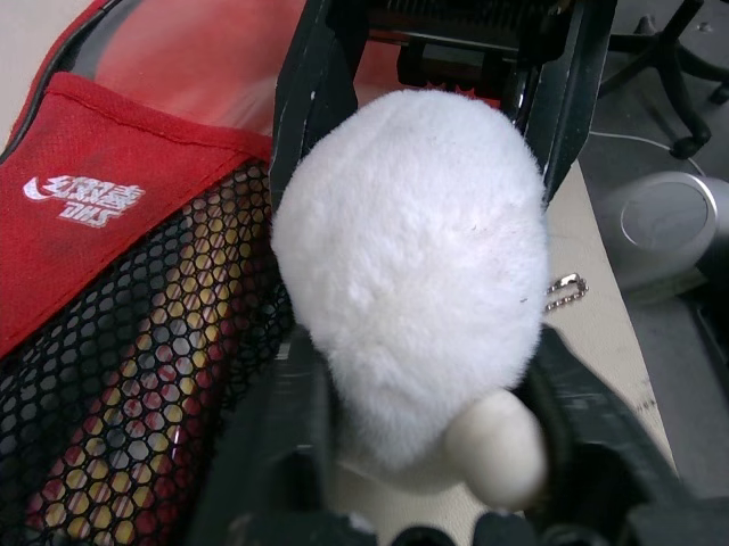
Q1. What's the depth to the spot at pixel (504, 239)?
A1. 0.067 meters

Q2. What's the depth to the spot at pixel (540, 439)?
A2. 0.063 meters

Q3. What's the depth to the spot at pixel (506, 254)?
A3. 0.067 meters

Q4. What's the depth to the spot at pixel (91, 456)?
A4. 0.091 meters

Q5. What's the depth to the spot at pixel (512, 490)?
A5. 0.061 meters

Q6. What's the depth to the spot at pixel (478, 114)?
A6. 0.075 meters

